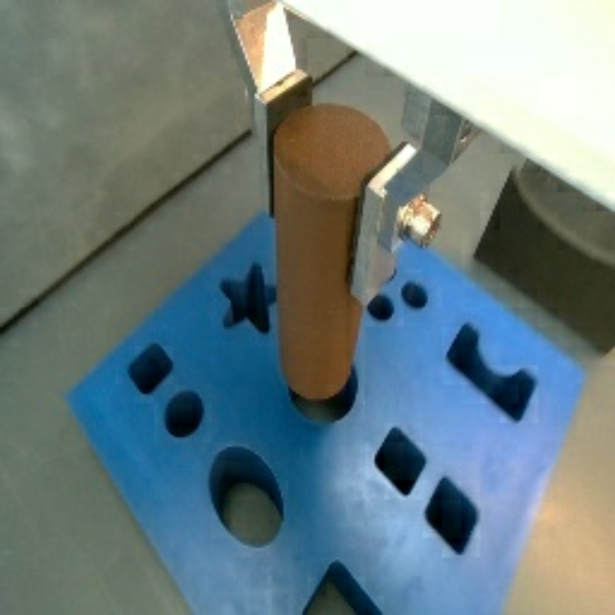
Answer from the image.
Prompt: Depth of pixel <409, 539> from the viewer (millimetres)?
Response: Around 188 mm.

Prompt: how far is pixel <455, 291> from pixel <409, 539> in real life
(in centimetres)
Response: Roughly 13.2 cm.

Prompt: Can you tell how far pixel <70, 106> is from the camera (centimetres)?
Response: I'd estimate 31.3 cm.

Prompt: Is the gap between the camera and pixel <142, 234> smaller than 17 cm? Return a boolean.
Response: false

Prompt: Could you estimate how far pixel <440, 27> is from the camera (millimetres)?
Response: 71 mm.

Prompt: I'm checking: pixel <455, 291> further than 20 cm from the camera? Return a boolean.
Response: true

